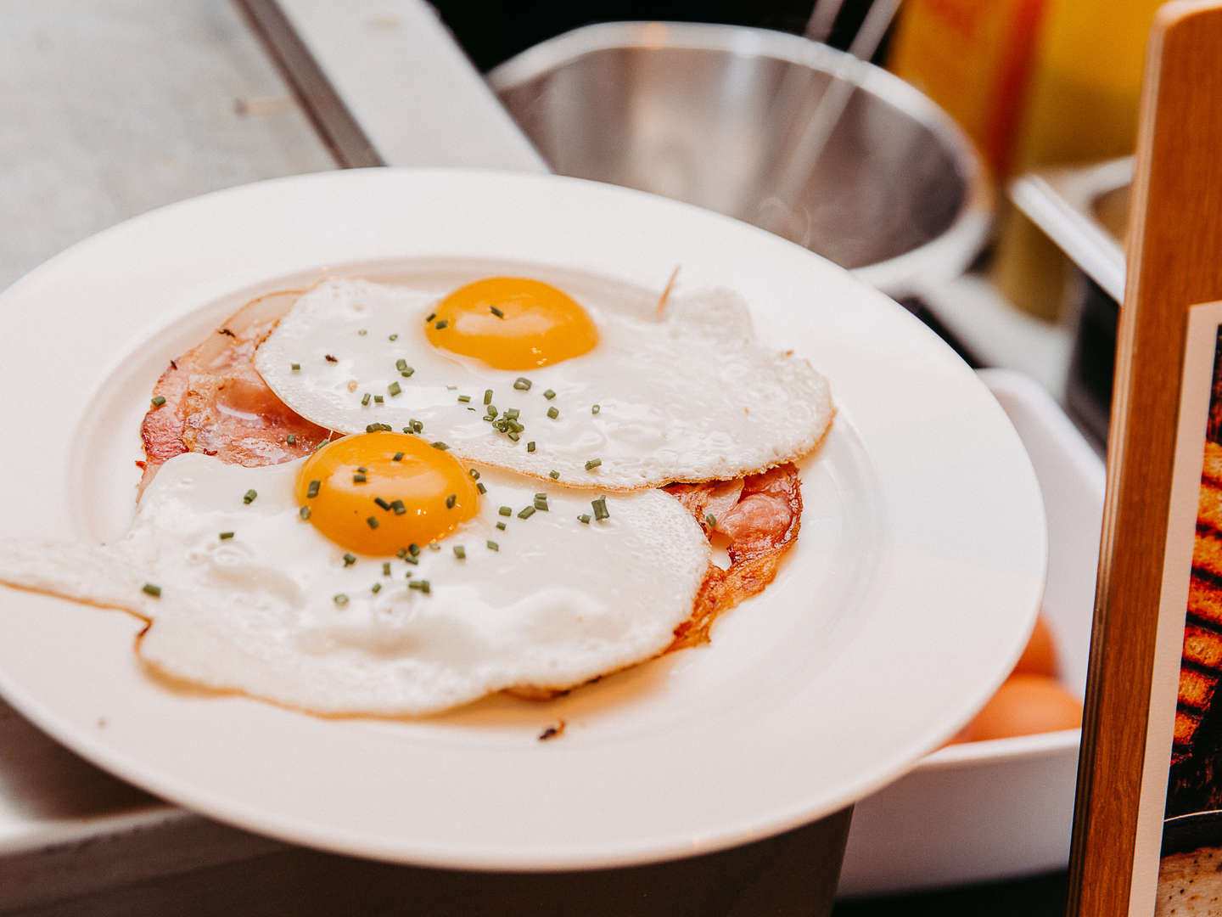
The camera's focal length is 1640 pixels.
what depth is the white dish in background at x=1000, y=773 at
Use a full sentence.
The white dish in background at x=1000, y=773 lies at roughly 424 mm from the camera.
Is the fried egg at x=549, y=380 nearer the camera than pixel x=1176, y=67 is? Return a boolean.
False
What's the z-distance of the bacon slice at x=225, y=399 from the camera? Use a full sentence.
The bacon slice at x=225, y=399 lies at roughly 403 mm from the camera.
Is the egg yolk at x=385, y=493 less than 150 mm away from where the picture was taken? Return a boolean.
False
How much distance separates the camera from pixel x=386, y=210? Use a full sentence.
Pixel x=386, y=210 sits 456 mm from the camera.
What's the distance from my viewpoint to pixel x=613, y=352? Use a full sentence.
Pixel x=613, y=352 lies at roughly 435 mm from the camera.
